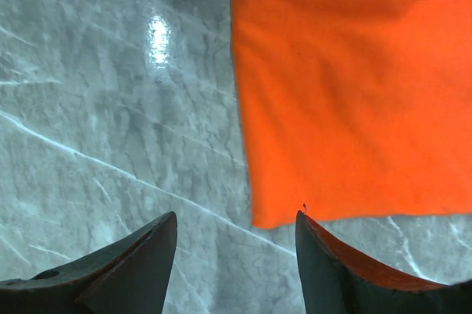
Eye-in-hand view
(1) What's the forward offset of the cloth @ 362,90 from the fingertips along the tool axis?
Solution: Approximately 0.075m
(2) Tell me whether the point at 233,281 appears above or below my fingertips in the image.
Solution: Below
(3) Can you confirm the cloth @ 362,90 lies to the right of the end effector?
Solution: Yes
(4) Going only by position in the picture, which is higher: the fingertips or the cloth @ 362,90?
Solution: The cloth @ 362,90
